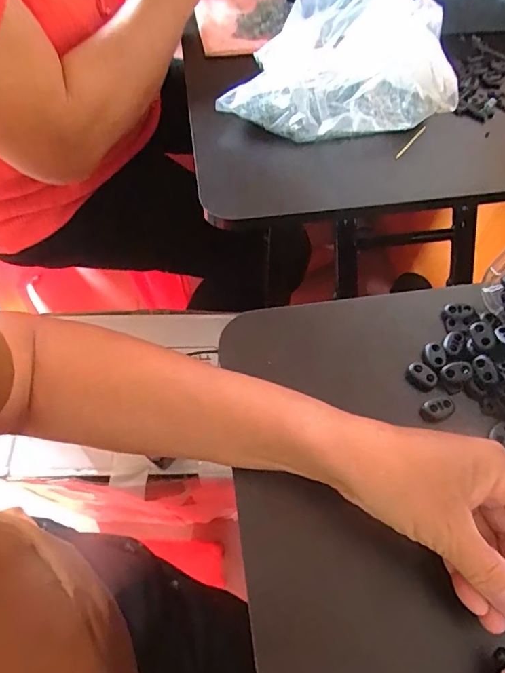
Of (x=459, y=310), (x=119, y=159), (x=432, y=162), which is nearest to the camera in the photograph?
(x=459, y=310)

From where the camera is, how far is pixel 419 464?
0.794 ft

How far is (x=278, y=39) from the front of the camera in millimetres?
467

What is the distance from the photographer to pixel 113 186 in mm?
626

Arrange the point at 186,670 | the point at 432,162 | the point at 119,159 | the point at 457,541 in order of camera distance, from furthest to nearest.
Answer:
the point at 119,159
the point at 432,162
the point at 186,670
the point at 457,541

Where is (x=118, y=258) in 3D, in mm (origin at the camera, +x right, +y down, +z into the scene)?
(-202, -118, 717)

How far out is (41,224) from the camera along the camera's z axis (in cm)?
63.0

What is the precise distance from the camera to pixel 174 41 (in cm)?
51.9

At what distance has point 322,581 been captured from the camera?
0.997 ft

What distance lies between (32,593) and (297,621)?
0.505ft

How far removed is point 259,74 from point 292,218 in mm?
173

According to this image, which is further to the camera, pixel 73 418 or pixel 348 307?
pixel 348 307

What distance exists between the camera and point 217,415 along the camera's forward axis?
273mm

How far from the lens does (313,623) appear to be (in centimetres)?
29.5

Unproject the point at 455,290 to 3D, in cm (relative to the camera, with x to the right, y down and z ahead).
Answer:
(16.2, -3.7, 36.9)

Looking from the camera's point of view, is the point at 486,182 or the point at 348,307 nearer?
the point at 348,307

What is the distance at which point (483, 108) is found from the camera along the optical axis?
18.83 inches

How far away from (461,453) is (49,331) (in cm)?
24.9

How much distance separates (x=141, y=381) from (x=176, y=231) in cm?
45.9

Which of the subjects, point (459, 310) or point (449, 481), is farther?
point (459, 310)

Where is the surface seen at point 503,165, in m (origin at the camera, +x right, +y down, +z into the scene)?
(0.249, -0.169, 0.453)

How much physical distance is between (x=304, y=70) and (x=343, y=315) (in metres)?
0.296

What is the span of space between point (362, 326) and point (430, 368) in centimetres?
5.8
